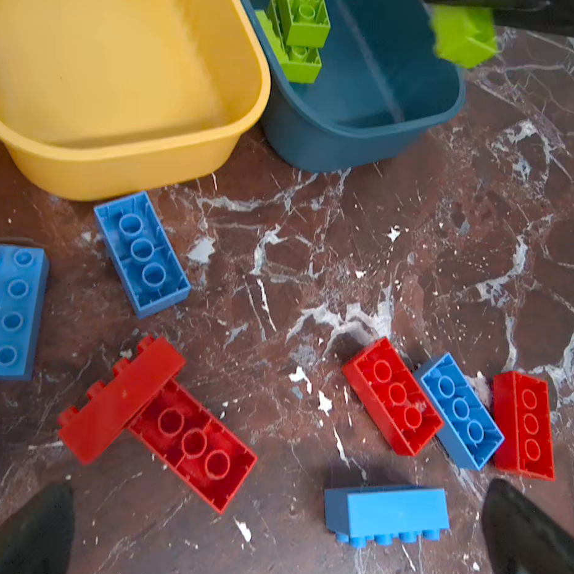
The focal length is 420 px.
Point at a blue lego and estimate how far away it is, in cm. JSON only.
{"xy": [386, 513], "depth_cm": 22.8}
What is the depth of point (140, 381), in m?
0.210
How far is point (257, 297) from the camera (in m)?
0.280
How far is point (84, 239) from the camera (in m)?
0.255
